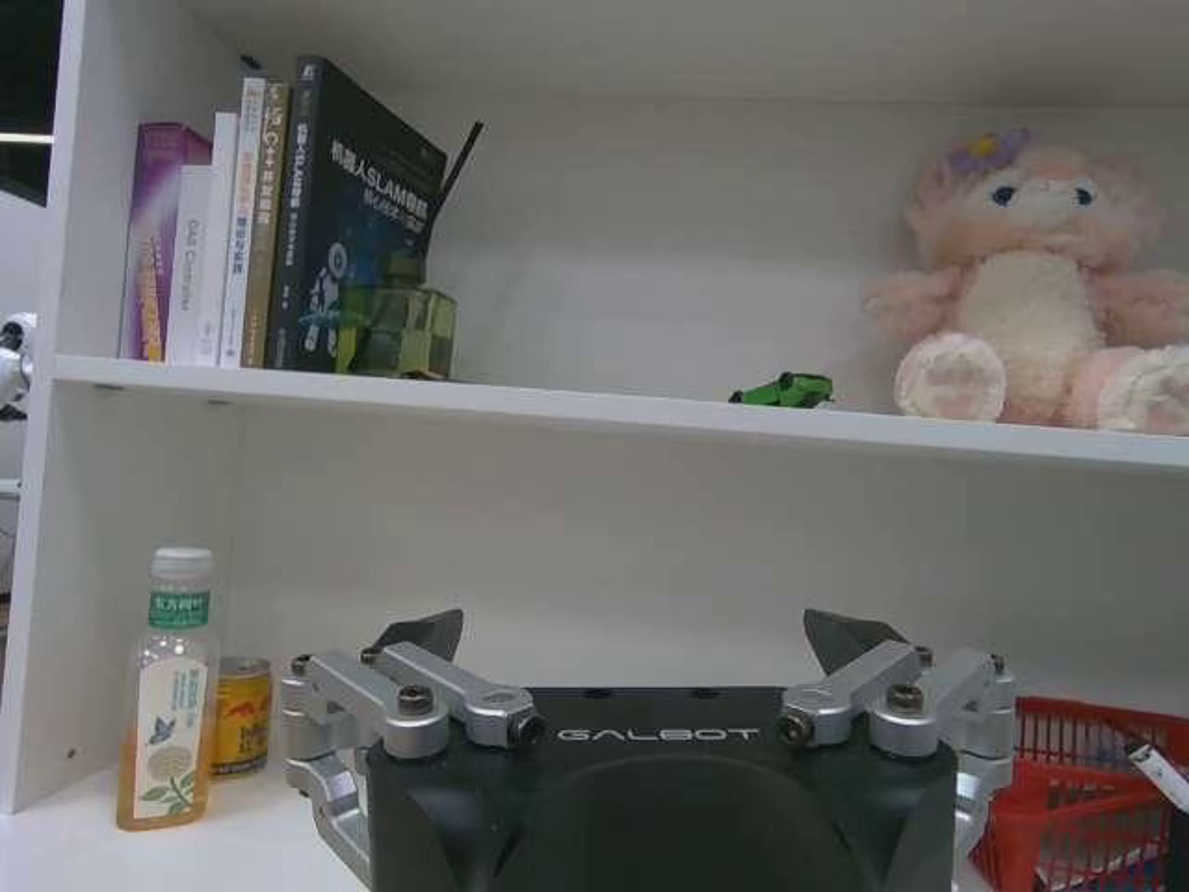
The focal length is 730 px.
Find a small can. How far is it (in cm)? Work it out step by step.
Position in the image: (246, 677)
Edges: (239, 773), (247, 658)
Span in the image = √((247 − 239)² + (773 − 658)²) = 115 px
Real span ≈ 9.6 cm
Distance from the camera = focal length × real span ÷ span in the image = 730 × 9.6 ÷ 115 = 60.9 cm
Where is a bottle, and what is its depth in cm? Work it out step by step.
Position in the image: (175, 658)
Edges: (160, 827), (186, 549)
Span in the image = √((186 − 160)² + (827 − 549)²) = 279 px
Real span ≈ 20.6 cm
Distance from the camera = focal length × real span ÷ span in the image = 730 × 20.6 ÷ 279 = 53.9 cm
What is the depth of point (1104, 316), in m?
0.563
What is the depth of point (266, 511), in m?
0.772
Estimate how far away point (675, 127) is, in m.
0.723
